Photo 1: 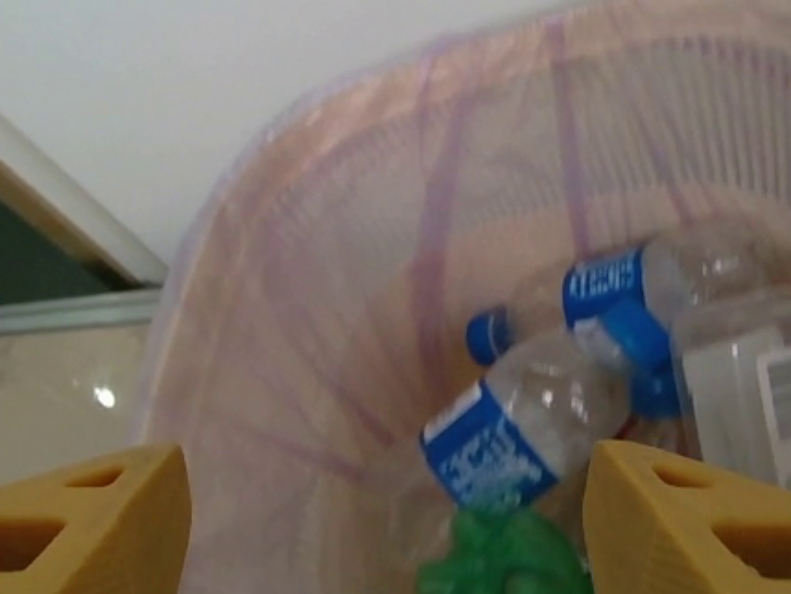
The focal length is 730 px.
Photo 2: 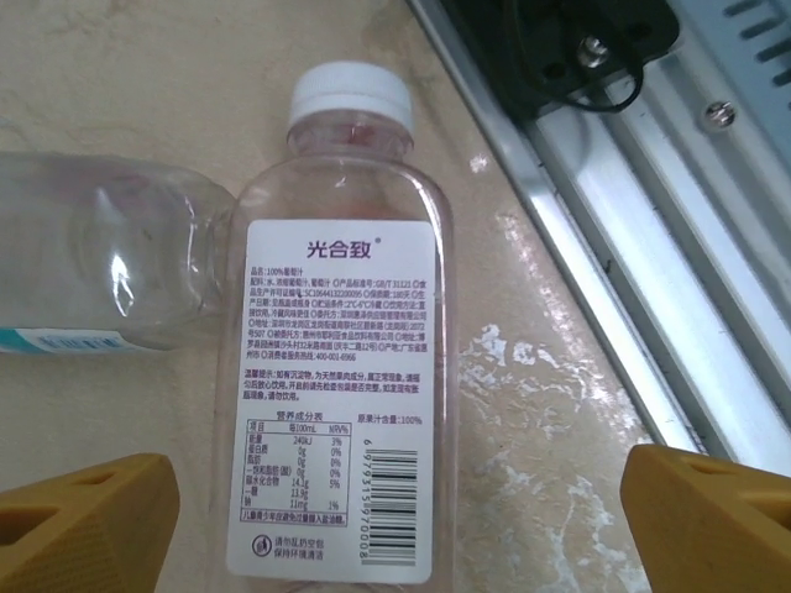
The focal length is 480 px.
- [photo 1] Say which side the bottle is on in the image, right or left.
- right
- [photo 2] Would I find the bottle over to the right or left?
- left
